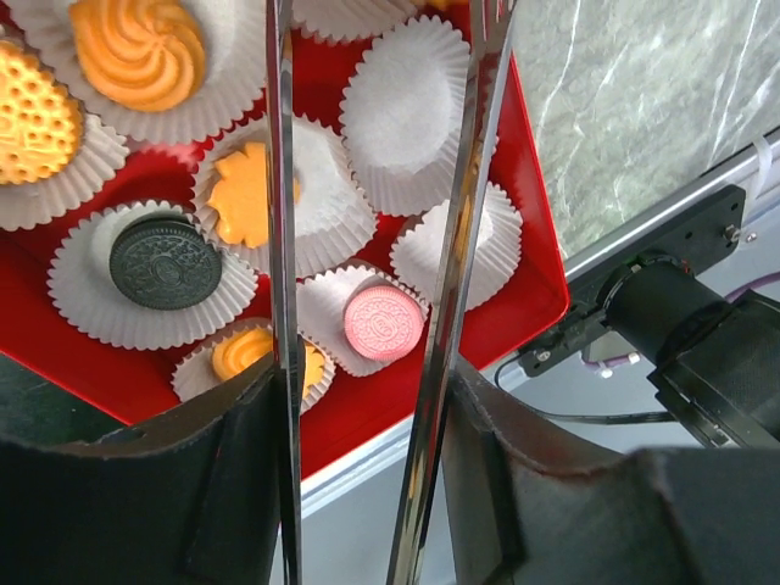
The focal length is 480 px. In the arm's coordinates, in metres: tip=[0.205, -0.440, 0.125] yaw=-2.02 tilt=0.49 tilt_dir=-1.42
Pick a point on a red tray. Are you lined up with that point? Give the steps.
Red tray: pixel (126, 383)
Going straight down, the gripper lands at: (369, 352)
Offset right in the picture ≈ -0.085 m
Offset up in the picture ≈ -0.049 m
Picture right, in the arm's axes = (cos(yaw), sin(yaw)) = (cos(-2.02), sin(-2.02)) = (-0.434, -0.901)
Picture up, in the arm's axes = (-sin(yaw), cos(yaw)) = (0.901, -0.434)
Move = offset right × picture right + offset up × picture up = -0.085 × (-0.434, -0.901) + (-0.049) × (0.901, -0.434) = (-0.007, 0.098) m
Target = tip + move = (0.205, -0.440) + (-0.007, 0.098) = (0.198, -0.342) m
Length of the move = √((-0.007)² + 0.098²) = 0.098 m
Lined up (within 0.02 m)? 0.098 ≥ 0.02, so no
